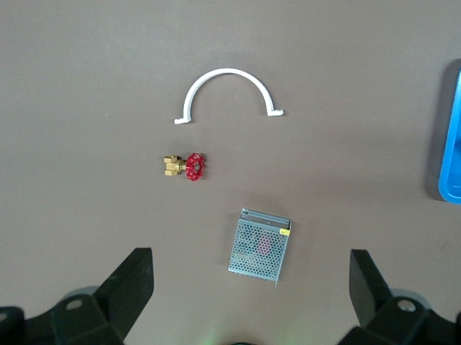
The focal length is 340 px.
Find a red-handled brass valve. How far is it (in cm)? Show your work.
Position in the image: (193, 166)
Edge pixels: (166, 166), (204, 166)
Apparent span = 204 − 166 = 38 px
Real span ≈ 7.2 cm
Distance from the camera = focal length × real span ÷ apparent span = 340 × 7.2 ÷ 38 = 64.4 cm
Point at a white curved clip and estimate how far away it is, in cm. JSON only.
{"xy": [272, 112], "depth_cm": 60.2}
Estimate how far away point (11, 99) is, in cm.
64.6
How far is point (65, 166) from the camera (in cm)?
66.4
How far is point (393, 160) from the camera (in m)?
0.631
